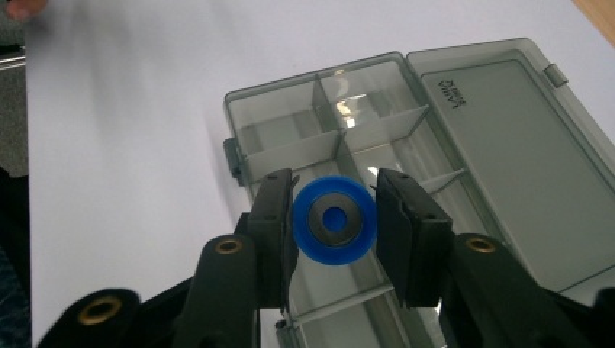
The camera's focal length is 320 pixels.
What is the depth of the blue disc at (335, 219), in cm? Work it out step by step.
Actual size ≈ 2.5 cm
Edge pixels: (335, 177), (335, 264)
Apparent size = 264 - 177 = 87 px
Depth = focal length × actual size / apparent size = 320 × 2.5 / 87 = 9.2 cm
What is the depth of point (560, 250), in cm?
21.3
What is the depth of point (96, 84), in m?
0.250
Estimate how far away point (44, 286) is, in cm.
19.5
